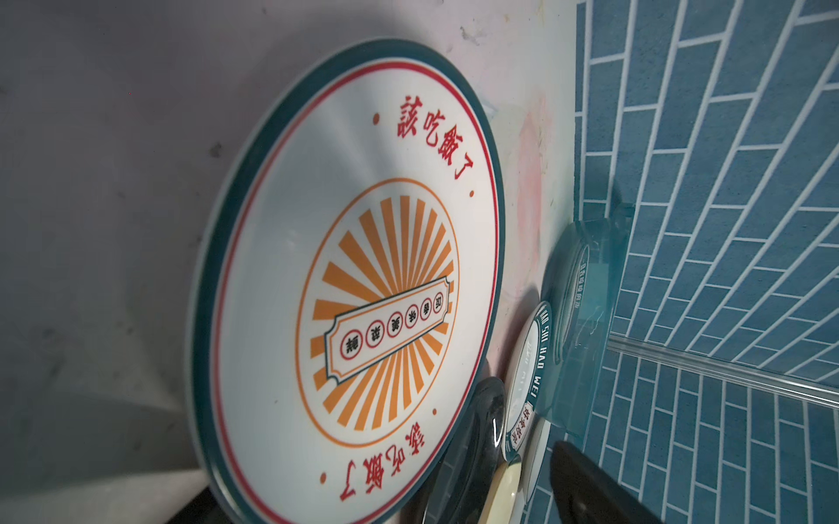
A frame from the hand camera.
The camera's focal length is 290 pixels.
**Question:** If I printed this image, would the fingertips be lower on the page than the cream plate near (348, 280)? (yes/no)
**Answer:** yes

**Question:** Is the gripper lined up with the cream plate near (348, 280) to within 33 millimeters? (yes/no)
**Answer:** no

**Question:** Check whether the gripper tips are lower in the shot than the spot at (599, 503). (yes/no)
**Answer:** no

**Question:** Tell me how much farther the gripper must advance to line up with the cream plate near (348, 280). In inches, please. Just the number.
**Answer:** 1.4

